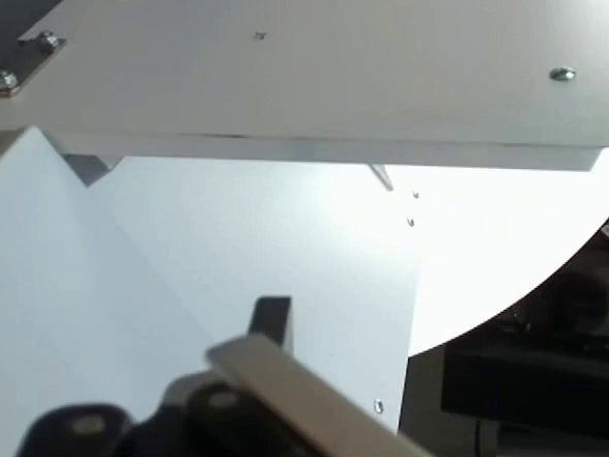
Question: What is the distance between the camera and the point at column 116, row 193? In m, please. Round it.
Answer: 0.31 m

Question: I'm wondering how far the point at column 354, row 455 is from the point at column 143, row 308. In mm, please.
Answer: 221 mm

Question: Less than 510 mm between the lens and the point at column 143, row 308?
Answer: Yep

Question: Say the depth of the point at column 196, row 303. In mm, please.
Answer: 327 mm

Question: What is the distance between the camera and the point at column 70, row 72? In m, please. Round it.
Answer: 0.30 m

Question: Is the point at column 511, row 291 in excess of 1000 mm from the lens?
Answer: Nope

